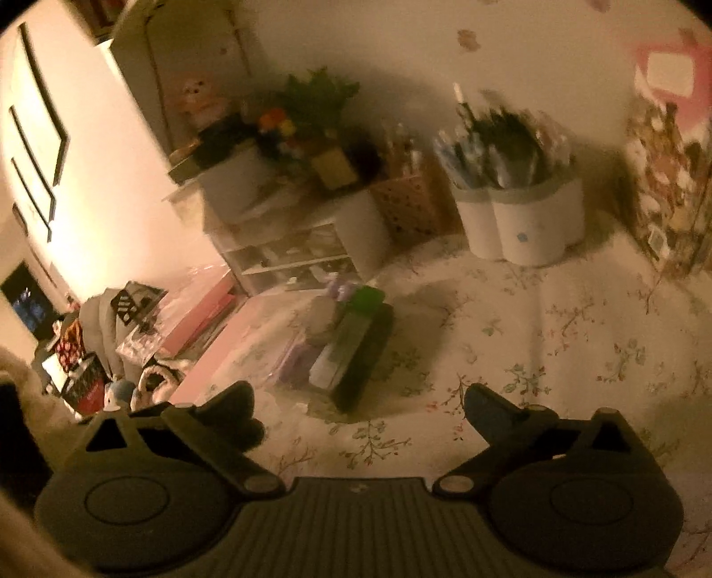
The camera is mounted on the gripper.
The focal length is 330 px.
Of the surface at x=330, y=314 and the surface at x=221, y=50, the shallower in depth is the surface at x=330, y=314.
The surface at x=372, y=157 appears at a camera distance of 43 cm.
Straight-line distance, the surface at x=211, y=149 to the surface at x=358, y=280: 27 cm.
